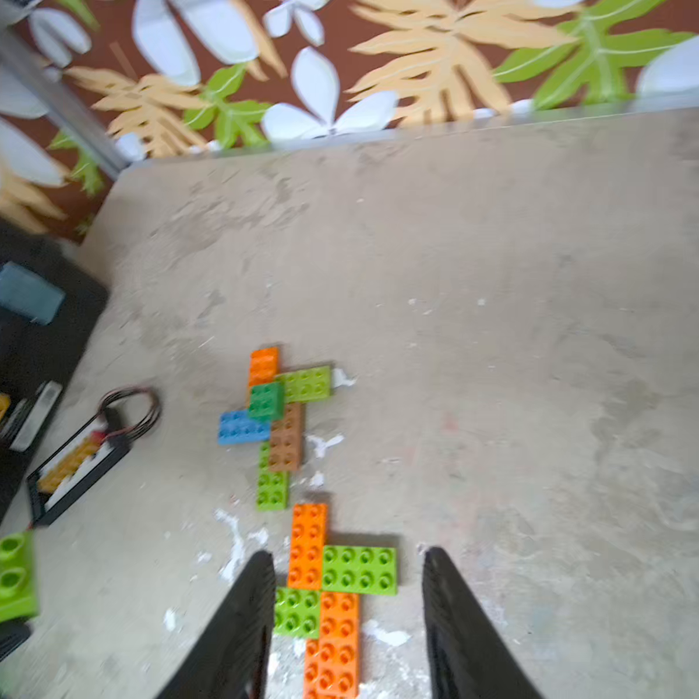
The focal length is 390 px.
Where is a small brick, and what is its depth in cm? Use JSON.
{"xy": [360, 569], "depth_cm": 32.4}
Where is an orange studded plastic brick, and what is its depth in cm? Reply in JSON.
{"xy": [337, 656], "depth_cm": 30.7}
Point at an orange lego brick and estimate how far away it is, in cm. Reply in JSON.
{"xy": [310, 515], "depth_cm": 35.6}
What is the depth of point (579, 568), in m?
0.290
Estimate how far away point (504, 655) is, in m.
0.065
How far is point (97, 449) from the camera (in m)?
0.479
